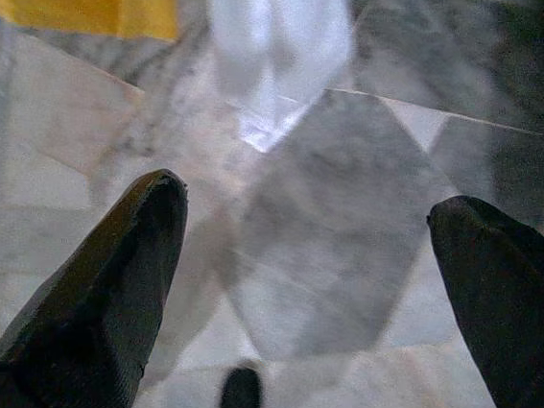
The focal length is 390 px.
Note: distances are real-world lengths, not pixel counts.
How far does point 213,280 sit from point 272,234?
0.429 ft

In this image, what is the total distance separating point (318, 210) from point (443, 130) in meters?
0.30

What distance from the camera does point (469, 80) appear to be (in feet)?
2.67

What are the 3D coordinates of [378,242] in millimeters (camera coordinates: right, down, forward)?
(188, 68, 684)

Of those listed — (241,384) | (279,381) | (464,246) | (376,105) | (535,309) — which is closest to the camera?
(535,309)

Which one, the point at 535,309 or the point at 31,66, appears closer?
the point at 535,309

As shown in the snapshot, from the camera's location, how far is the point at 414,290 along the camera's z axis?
2.177ft

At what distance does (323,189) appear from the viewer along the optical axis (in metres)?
0.71

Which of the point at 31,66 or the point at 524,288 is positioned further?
the point at 31,66

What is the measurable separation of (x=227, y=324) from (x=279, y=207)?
0.22m

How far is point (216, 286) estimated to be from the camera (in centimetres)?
67.4

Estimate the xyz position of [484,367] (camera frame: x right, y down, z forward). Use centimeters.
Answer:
(4.5, 3.4, 8.1)

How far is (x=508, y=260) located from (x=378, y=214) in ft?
2.11

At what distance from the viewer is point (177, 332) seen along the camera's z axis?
65.7cm

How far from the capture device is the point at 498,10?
33.87 inches

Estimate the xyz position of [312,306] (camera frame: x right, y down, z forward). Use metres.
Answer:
(0.069, 0.174, 0.659)

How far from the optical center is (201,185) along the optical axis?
28.38 inches

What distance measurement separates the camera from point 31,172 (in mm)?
758

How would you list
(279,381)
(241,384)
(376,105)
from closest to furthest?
1. (241,384)
2. (279,381)
3. (376,105)

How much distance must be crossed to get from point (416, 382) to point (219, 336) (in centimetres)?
33.2

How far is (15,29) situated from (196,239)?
25.48 inches

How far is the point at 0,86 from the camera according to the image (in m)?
0.83
